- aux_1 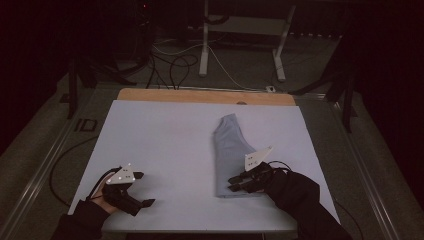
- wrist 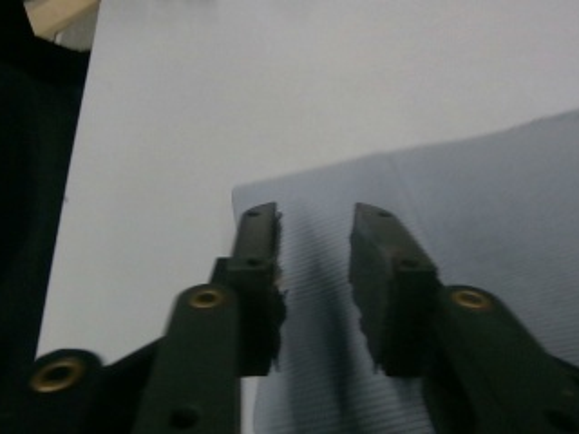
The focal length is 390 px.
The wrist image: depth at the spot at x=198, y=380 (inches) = 2.1
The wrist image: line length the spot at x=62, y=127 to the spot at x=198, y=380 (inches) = 8.7
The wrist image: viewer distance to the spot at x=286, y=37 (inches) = 8.7
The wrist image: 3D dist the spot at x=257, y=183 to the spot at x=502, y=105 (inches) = 4.4
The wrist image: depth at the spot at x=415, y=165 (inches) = 6.5
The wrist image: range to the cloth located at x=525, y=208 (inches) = 5.2
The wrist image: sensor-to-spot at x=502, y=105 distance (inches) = 6.9
